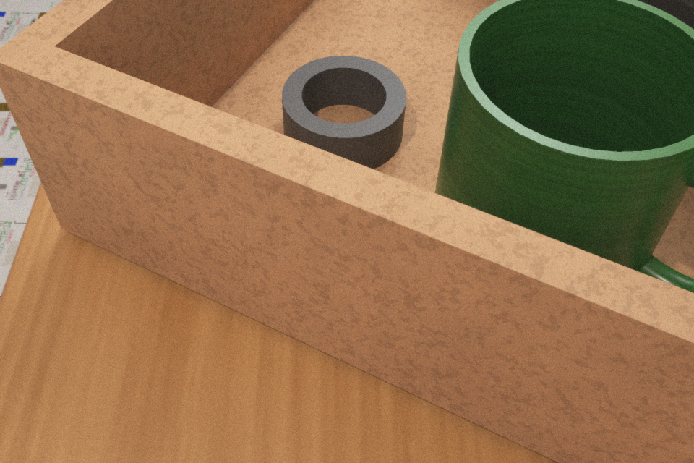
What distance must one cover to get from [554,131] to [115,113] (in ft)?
0.491

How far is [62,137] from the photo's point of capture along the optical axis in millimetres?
221

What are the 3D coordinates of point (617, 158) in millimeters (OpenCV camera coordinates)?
(65, -18, 180)

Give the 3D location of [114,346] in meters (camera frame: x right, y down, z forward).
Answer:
(-0.075, 0.037, 0.241)

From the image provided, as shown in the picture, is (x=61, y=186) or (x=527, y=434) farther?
(x=61, y=186)

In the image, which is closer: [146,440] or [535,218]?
[535,218]

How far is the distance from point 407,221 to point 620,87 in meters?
0.107

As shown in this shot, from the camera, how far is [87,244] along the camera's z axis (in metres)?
0.267

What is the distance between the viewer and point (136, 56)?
0.819 ft

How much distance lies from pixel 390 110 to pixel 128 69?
9.4 cm

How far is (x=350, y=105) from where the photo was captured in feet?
1.010

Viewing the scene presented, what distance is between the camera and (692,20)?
0.276 metres

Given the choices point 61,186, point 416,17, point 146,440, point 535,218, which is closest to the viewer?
point 535,218

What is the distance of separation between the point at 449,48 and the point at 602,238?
0.514ft

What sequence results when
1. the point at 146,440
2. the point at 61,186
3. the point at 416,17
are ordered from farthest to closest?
1. the point at 416,17
2. the point at 61,186
3. the point at 146,440

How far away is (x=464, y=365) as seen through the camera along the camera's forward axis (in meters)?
0.204

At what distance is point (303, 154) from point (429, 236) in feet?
0.129

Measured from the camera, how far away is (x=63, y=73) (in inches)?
8.12

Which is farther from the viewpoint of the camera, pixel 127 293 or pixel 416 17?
pixel 416 17

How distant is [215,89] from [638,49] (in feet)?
0.526

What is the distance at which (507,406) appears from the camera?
8.20 inches

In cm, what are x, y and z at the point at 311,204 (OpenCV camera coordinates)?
(-0.9, -0.7, 18.6)

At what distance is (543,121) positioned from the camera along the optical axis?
0.262 meters
